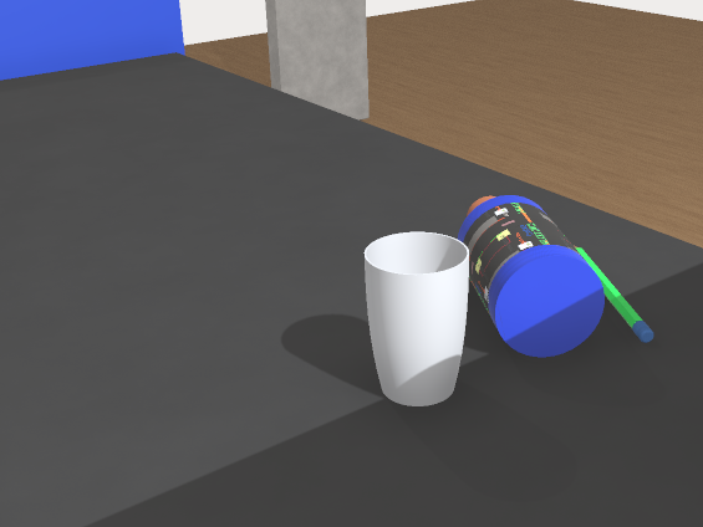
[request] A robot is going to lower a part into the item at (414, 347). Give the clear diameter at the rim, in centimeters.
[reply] 5.0
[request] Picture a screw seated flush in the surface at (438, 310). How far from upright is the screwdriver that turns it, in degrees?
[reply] 88
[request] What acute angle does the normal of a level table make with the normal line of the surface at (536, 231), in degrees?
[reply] 4
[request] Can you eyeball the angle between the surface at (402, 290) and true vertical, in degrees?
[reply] 0
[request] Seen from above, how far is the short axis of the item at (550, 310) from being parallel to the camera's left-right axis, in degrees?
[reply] 6
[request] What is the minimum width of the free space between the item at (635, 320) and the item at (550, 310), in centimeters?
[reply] 3.0
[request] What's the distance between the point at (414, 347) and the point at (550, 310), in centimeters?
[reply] 9.1
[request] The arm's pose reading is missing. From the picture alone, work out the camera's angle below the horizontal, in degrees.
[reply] 25
